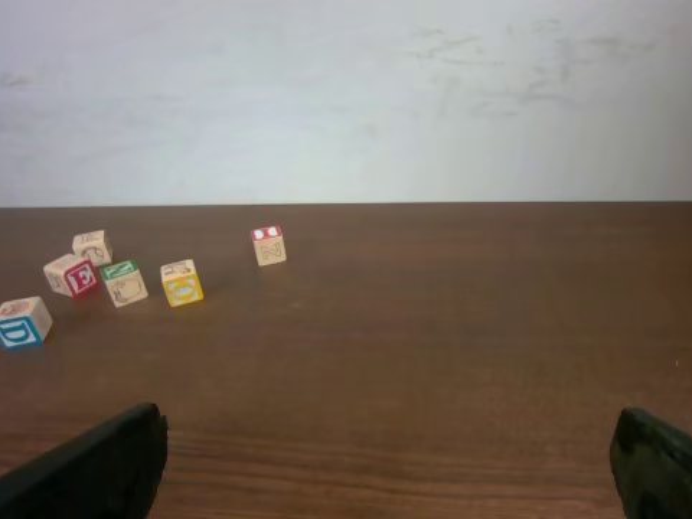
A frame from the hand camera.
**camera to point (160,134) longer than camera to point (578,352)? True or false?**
true

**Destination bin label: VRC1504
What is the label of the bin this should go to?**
The destination bin label is VRC1504.

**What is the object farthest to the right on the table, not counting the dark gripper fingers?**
A toy letter block

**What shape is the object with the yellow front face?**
It is shaped like a cube.

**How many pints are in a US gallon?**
There are 8 pints in a US gallon.

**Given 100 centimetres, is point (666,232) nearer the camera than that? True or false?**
true

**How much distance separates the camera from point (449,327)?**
38.9 centimetres

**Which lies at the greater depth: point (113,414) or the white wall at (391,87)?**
the white wall at (391,87)

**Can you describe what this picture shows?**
Several small wooden alphabet blocks sit on the left side of a dark brown wooden table in front of a pale wall, with two dark gripper fingers at the bottom corners.

